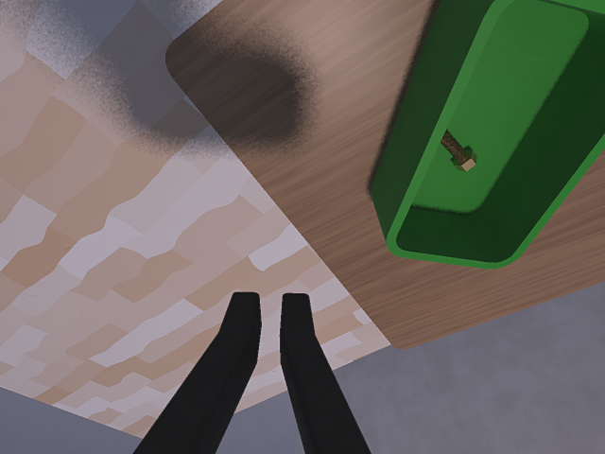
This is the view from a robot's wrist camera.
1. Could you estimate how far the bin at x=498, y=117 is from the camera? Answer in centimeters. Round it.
Close to 23 centimeters.
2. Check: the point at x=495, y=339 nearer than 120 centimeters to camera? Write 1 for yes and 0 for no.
1
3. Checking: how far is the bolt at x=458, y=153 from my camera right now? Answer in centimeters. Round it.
Somewhere near 23 centimeters.
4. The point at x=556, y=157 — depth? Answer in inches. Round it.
8 inches or so.
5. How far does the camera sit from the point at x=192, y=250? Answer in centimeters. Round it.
I'd say 29 centimeters.
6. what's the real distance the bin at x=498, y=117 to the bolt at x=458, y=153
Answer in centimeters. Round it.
3 centimeters or so.
